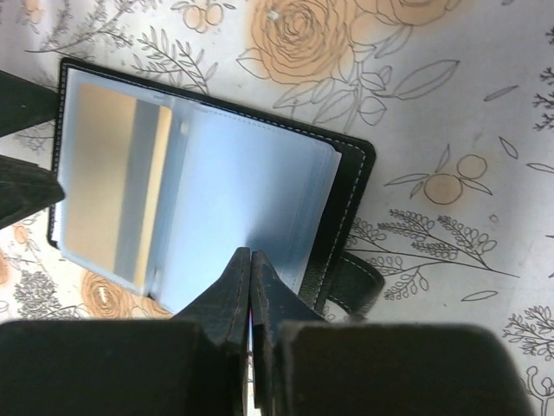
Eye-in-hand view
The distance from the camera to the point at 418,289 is 138 mm.
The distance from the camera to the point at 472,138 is 123 mm.
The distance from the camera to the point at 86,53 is 180 mm.
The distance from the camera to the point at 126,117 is 165 mm.
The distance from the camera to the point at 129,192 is 170 mm.
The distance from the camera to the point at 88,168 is 178 mm.
